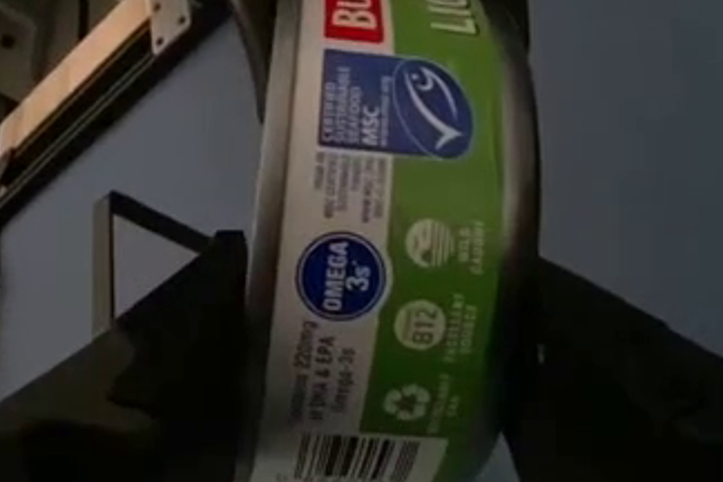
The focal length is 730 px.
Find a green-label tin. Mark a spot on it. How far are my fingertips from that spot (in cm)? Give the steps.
Where the fingertips would meet: pixel (377, 275), depth ≈ 11.0 cm
Green-label tin: pixel (384, 222), depth ≈ 9.0 cm
Ahead = object depth - fingertip depth = 9.0 - 11.0 = -2.0 cm
Right of the fingertips ≈ -0.1 cm
Down from the fingertips ≈ -1.0 cm
Total distance = √(ahead² + right² + down²) = √((-2.0)² + (-0.1)² + (-1.0)²) = 2.2 cm
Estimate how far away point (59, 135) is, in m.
0.747
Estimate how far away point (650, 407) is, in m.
0.062
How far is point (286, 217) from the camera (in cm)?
9.0
